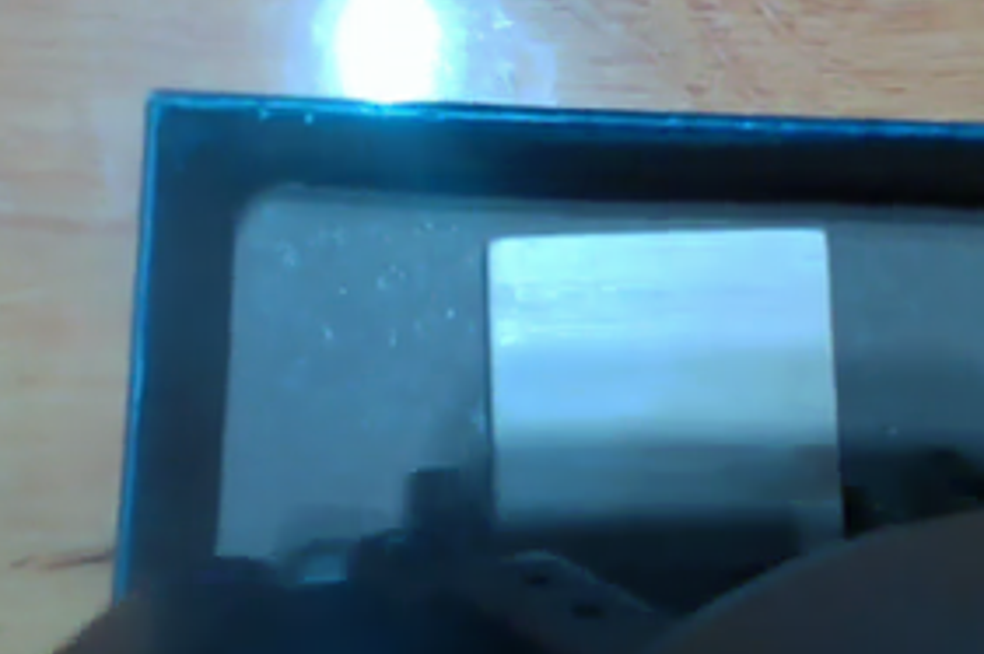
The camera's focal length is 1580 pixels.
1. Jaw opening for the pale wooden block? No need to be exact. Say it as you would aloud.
Forty-nine millimetres.
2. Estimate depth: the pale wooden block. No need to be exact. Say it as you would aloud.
Two hundred thirty-two millimetres.
